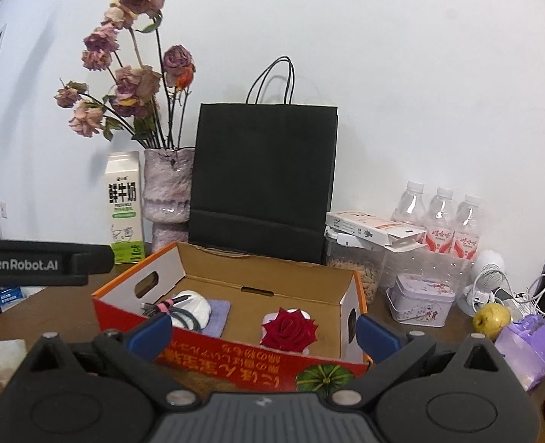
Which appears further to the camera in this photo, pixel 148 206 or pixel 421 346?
pixel 148 206

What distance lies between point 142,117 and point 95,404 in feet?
1.67

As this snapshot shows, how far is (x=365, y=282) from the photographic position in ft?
1.52

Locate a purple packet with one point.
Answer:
(526, 343)

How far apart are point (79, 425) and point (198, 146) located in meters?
0.50

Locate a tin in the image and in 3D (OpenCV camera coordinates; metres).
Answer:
(423, 303), at (0.251, 0.129, 0.404)

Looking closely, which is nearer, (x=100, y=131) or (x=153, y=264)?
(x=153, y=264)

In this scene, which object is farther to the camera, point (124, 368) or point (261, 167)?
point (261, 167)

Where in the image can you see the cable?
[173, 310]

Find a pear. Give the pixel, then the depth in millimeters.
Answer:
(492, 316), 338 millimeters

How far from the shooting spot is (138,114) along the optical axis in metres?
0.44

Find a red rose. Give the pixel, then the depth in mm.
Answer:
[288, 325], 289 mm

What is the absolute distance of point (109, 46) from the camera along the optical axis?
0.36 metres

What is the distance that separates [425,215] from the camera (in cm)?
49.0

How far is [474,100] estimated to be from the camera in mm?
419

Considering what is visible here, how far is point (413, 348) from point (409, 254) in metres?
0.46

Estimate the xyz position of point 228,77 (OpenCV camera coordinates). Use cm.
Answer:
(-9.2, -31.8, 55.5)

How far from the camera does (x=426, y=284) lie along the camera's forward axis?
0.43 meters

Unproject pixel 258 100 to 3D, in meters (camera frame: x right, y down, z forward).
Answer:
(-0.027, -0.253, 0.552)

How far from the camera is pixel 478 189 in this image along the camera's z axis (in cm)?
45.7

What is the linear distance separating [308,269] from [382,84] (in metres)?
0.38

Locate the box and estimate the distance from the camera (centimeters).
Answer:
[226,350], 25.7 centimeters

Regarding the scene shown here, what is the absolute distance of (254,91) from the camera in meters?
0.55
